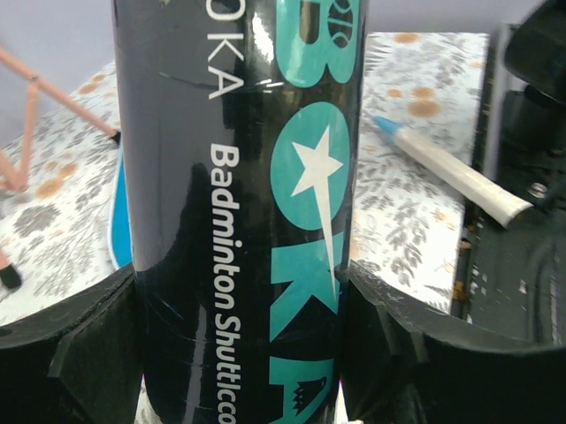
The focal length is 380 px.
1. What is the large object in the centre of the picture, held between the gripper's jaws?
It is a black and teal tube for badminton shuttlecocks.
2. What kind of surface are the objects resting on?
A light, floral-patterned covering
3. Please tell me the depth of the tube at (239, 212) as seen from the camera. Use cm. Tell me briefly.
I'd estimate 8.2 cm.
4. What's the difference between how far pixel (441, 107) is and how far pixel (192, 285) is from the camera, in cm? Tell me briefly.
Looks like 43.6 cm.
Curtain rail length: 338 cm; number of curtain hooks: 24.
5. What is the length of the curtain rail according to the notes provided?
The curtain rail is 338 cm long.
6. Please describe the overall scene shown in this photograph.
A gripper holds a dark, glossy tube with teal and white lettering above a surface covered with a floral pattern. Behind it are a white, pen-like object with a blue tip, part of a bright blue item, and a pinkish frame-like object. A black object occupies the right side of the view.
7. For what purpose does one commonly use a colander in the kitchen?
A colander is commonly used to drain water from foods such as pasta or washed vegetables.
